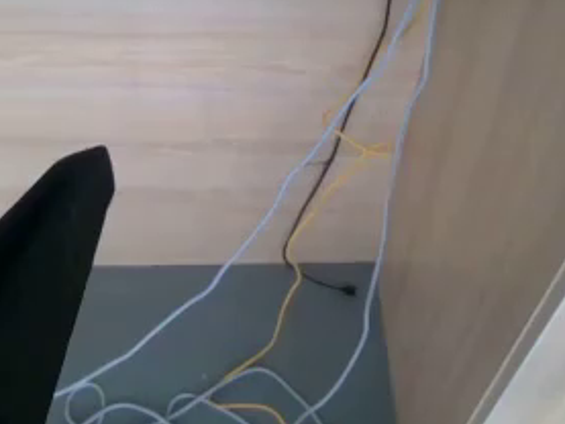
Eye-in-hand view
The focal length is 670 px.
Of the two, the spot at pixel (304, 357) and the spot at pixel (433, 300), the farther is the spot at pixel (304, 357).
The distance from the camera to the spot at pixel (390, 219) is 113.2 cm.
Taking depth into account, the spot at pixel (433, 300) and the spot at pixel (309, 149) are 31.0 cm apart.
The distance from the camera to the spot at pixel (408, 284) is 100.7 cm.
